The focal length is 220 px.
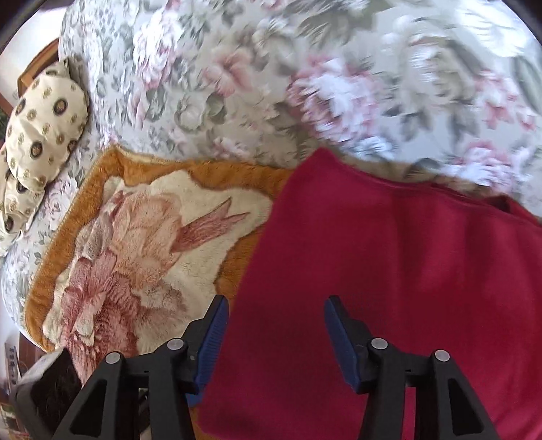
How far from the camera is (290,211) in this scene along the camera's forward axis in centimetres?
16.7

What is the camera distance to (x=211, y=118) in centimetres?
24.4

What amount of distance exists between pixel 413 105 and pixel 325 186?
105 millimetres

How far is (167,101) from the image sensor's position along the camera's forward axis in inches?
10.01

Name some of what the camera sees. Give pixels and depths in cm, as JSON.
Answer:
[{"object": "red garment", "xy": [415, 277], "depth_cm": 13.0}]

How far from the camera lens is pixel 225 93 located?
0.697ft

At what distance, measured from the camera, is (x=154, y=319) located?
0.195m

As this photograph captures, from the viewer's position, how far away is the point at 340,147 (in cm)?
19.9

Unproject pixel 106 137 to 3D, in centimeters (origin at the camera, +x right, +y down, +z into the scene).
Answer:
(-35.4, -19.1, 36.4)

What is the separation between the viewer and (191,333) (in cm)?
8.0

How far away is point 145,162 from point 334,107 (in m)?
0.355

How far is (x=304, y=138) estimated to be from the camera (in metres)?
0.211

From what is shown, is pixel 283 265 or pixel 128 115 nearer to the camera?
pixel 283 265

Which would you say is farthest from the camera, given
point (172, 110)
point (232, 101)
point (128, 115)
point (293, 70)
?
point (128, 115)

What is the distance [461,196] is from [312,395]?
0.642 ft

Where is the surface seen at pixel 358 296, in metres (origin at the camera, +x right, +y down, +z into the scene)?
(0.058, 0.049, 0.132)

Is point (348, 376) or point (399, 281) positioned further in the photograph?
point (399, 281)

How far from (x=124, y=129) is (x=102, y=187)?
0.128 metres
